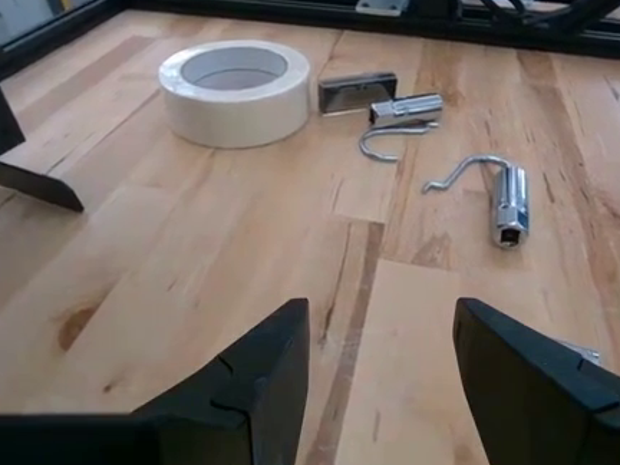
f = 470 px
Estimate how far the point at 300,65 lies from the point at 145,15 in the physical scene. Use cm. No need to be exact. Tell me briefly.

Somewhere around 30 centimeters.

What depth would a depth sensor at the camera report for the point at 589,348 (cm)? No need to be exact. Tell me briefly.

That's 21 centimeters.

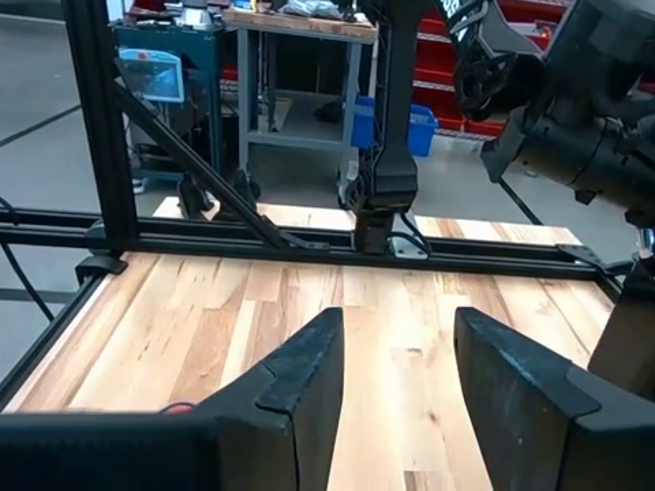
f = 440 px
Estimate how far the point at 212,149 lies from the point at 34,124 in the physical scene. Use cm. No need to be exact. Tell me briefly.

Somewhere around 169 centimeters.

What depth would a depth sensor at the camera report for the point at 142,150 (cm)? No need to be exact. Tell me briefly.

That's 249 centimeters.

